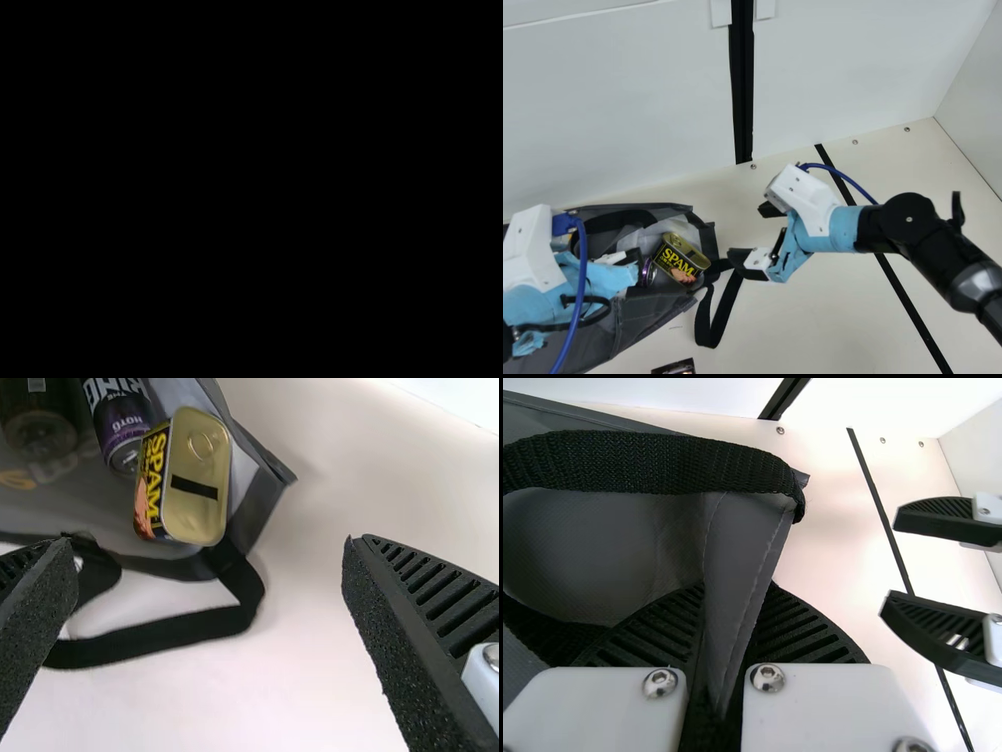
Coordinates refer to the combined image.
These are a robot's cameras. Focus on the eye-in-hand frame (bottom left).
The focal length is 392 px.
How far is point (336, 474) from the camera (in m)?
0.335
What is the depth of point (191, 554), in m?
0.307
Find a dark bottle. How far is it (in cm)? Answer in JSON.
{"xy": [35, 385], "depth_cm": 34.8}
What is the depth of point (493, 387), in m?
0.305
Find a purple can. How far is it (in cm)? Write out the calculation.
Location: (114, 399)
Opposite edges: (91, 408), (147, 391)
Apparent span = sqrt((147 - 91)^2 + (408 - 391)^2) = 59 px
Physical span ≈ 5.1 cm
Depth = focal length * physical span / apparent span = 392 * 5.1 / 59 = 33.9 cm
